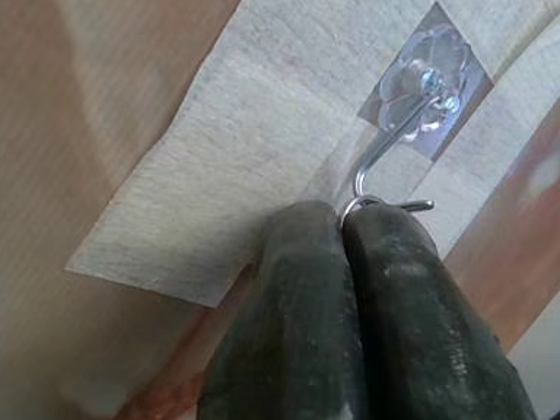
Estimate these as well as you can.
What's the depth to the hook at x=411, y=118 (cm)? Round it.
~11 cm

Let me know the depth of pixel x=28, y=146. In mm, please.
~70 mm

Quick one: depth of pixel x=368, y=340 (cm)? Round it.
~7 cm

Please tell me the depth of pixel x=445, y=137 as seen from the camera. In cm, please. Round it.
~12 cm

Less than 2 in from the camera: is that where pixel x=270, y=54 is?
no

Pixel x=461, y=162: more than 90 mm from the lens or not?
yes

